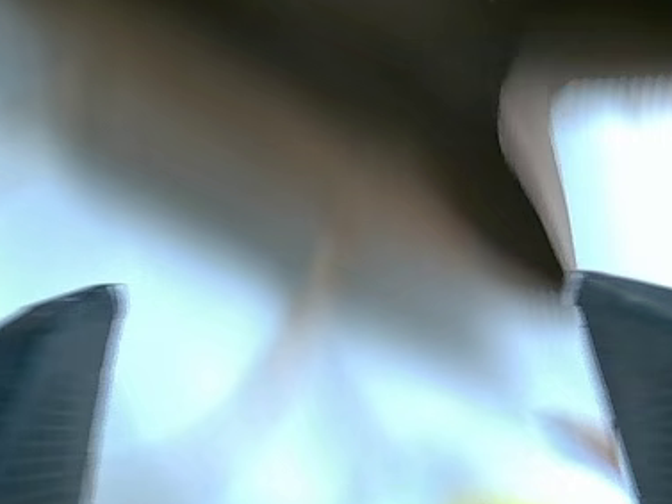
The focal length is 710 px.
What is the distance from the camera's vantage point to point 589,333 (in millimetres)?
107

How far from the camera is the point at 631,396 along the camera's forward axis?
9.1cm

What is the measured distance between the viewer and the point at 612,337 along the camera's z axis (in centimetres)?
9.7

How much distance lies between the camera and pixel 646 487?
0.088 meters

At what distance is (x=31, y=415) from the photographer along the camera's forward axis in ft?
0.229

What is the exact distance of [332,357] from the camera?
18.5 cm
